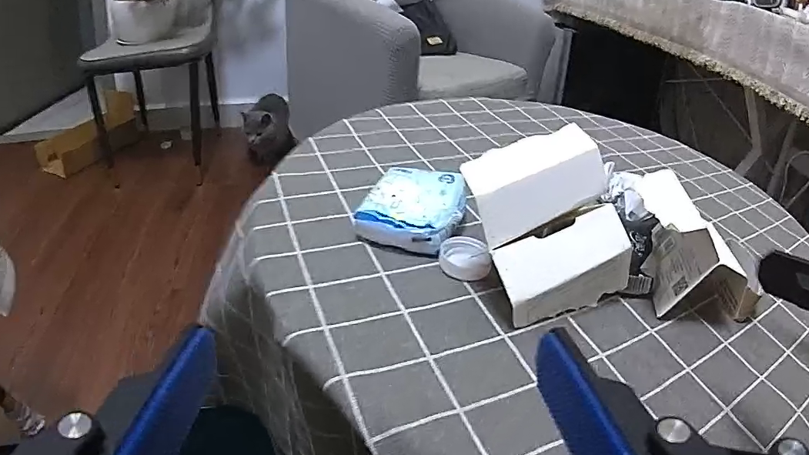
**Question:** To drag the pale cloth at pixel (682, 21) away from the centre of the photo, which way should it be pulled, right or left?
**Answer:** right

**Question:** If you faced the camera, which of your ears, right or left, would be farther from the pale cloth at pixel (682, 21)?
**Answer:** right

